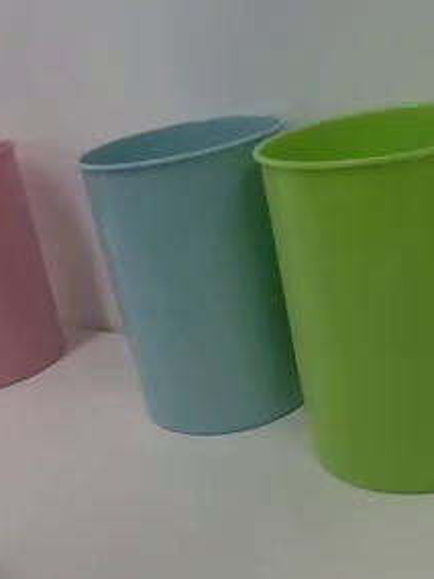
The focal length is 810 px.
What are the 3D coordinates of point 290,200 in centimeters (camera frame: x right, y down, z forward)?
(4.3, -5.1, 47.4)

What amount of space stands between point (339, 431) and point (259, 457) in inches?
3.49

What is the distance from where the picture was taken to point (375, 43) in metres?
0.60

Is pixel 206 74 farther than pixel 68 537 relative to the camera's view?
Yes

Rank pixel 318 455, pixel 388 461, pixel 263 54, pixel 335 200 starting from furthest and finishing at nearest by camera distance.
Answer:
1. pixel 263 54
2. pixel 318 455
3. pixel 388 461
4. pixel 335 200

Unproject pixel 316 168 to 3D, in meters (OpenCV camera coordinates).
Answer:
(0.055, -0.066, 0.448)

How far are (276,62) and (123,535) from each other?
38.4cm

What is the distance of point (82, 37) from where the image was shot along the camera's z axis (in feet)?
2.50

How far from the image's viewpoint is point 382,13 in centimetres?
59.1

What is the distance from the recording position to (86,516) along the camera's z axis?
556 millimetres

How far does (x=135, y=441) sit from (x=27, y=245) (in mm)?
257

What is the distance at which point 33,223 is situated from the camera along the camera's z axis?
830mm

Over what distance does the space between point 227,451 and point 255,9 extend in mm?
346

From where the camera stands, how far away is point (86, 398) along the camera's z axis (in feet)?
2.42

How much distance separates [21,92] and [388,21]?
406 millimetres

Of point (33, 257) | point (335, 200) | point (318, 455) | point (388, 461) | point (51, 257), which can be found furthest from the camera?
point (51, 257)

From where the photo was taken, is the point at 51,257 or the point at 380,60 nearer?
the point at 380,60

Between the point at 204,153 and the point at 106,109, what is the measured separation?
0.26 metres

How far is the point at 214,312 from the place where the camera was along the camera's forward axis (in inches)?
23.41

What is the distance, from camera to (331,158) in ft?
1.90

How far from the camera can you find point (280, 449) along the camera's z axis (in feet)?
1.95

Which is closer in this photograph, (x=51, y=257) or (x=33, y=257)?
(x=33, y=257)

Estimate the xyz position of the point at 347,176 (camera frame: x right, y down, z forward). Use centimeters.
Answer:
(7.0, -6.0, 44.1)
